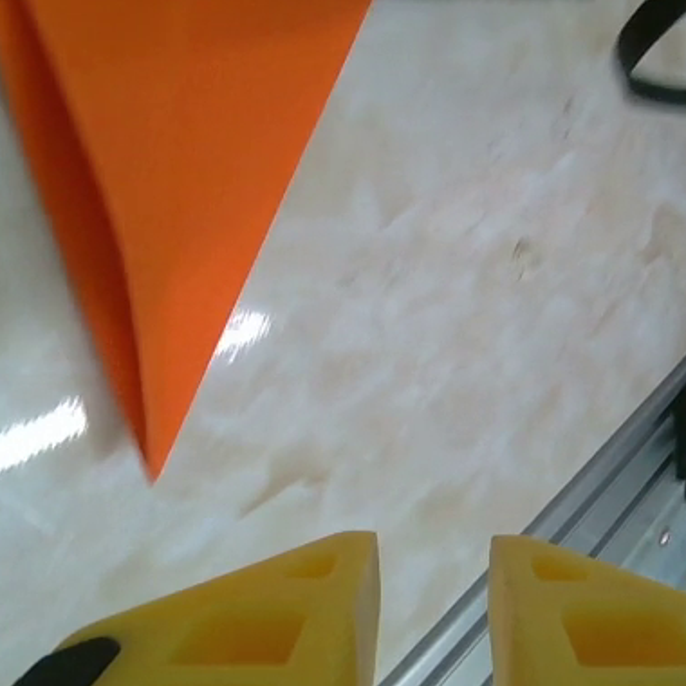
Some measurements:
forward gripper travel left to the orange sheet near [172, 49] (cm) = 7.6
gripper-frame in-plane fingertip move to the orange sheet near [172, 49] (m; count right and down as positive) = -0.052, -0.057
